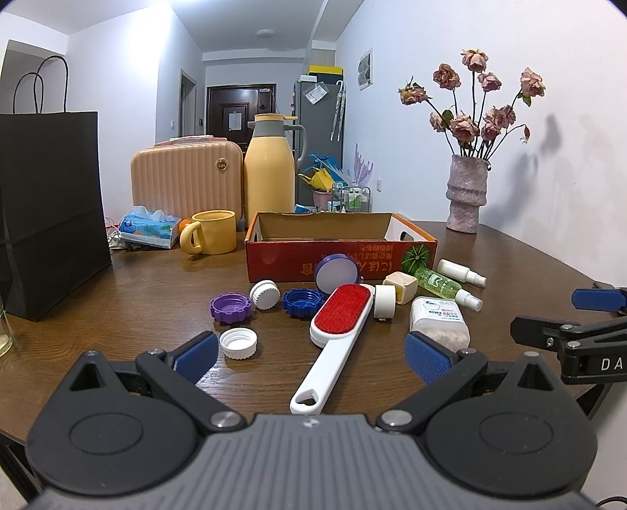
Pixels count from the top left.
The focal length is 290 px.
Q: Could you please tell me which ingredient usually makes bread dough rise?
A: Yeast.
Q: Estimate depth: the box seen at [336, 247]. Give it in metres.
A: 0.464m
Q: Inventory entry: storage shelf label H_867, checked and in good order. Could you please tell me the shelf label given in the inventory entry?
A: The shelf label is H_867.
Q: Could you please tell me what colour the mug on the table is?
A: The mug is yellow.
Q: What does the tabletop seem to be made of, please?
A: The tabletop seems to be made of wood.
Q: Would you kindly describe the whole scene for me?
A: A table in a white-walled home holds a mix of household items, including a lint brush, several bottle caps, small bottles, an open box, a mug and a jug. A vase of dried-looking flowers stands on the right and a dark paper-like bag on the left, with a door visible in the background. Black gripper parts with blue pads appear in the foreground.
